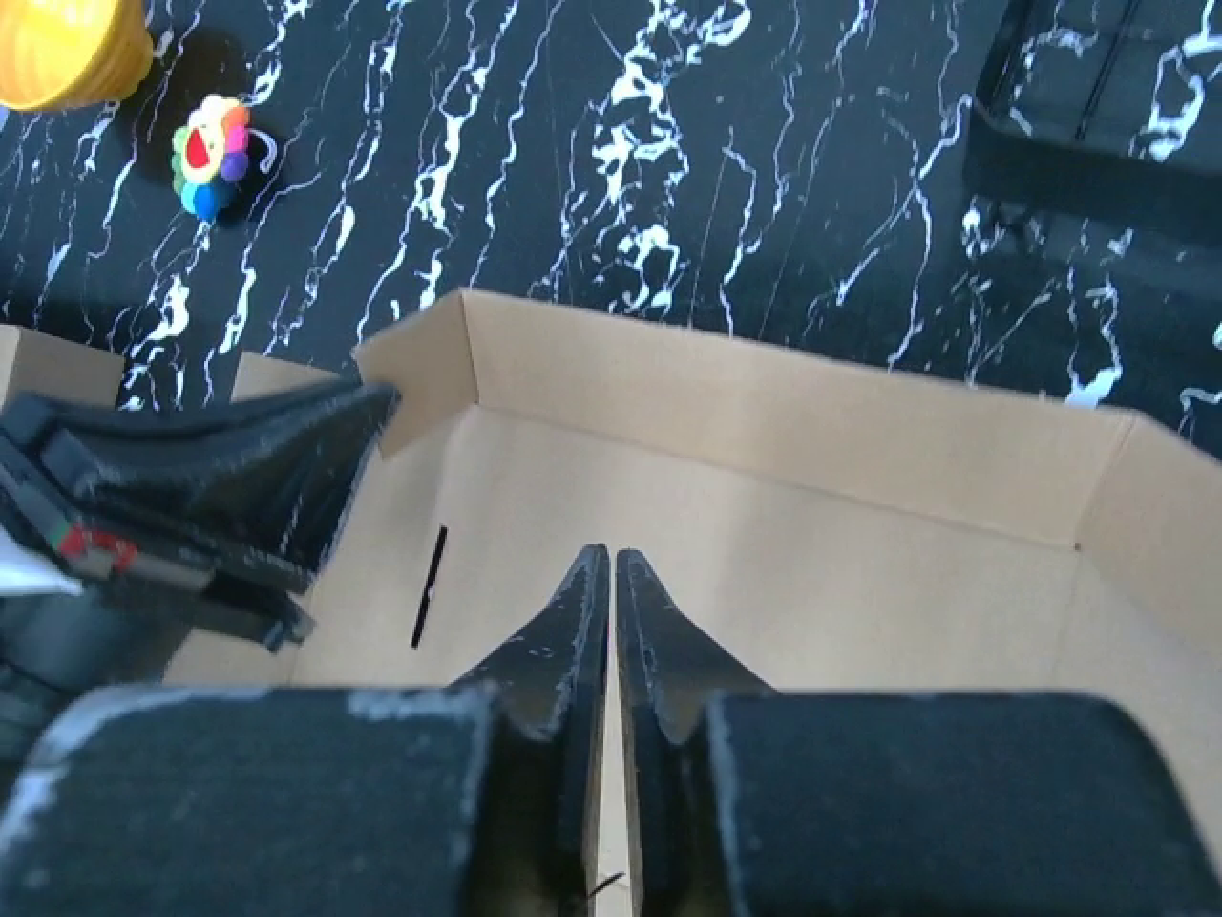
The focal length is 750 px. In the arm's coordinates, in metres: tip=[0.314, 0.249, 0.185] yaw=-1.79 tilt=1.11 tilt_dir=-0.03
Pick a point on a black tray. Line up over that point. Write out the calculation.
Black tray: at (1062, 142)
Spot straight below the gripper: (768, 591)
Error right in the image ≈ 0.111 m
Error up in the image ≈ 0.129 m
Image right, in the arm's axes = (cos(yaw), sin(yaw)) = (cos(-1.79), sin(-1.79)) = (-0.217, -0.976)
Image up, in the arm's axes = (-sin(yaw), cos(yaw)) = (0.976, -0.217)
Move = error right * image right + error up * image up = 0.111 * (-0.217, -0.976) + 0.129 * (0.976, -0.217) = (0.102, -0.136) m
Goal = tip + move = (0.314, 0.249) + (0.102, -0.136) = (0.416, 0.113) m
Length of the move = sqrt(0.102^2 + (-0.136)^2) = 0.170 m
Lined up already (within 0.02 m)? 0.170 >= 0.02, so no
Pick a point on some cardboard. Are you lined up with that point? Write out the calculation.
Cardboard: at (863, 526)
Spot straight below the gripper: (768, 591)
Error right in the image ≈ 0.043 m
Error up in the image ≈ 0.017 m
Image right, in the arm's axes = (cos(yaw), sin(yaw)) = (cos(-1.79), sin(-1.79)) = (-0.217, -0.976)
Image up, in the arm's axes = (-sin(yaw), cos(yaw)) = (0.976, -0.217)
Move = error right * image right + error up * image up = 0.043 * (-0.217, -0.976) + 0.017 * (0.976, -0.217) = (0.007, -0.046) m
Goal = tip + move = (0.314, 0.249) + (0.007, -0.046) = (0.321, 0.203) m
Length of the move = sqrt(0.007^2 + (-0.046)^2) = 0.047 m
Lined up (within 0.02 m)? 0.047 >= 0.02, so no
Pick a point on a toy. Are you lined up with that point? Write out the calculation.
Toy: at (210, 161)
Spot straight below the gripper: (768, 591)
Error right in the image ≈ -0.303 m
Error up in the image ≈ 0.253 m
Image right, in the arm's axes = (cos(yaw), sin(yaw)) = (cos(-1.79), sin(-1.79)) = (-0.217, -0.976)
Image up, in the arm's axes = (-sin(yaw), cos(yaw)) = (0.976, -0.217)
Move = error right * image right + error up * image up = -0.303 * (-0.217, -0.976) + 0.253 * (0.976, -0.217) = (0.313, 0.241) m
Goal = tip + move = (0.314, 0.249) + (0.313, 0.241) = (0.627, 0.490) m
Length of the move = sqrt(0.313^2 + 0.241^2) = 0.395 m
Lined up (within 0.02 m)? 0.395 >= 0.02, so no
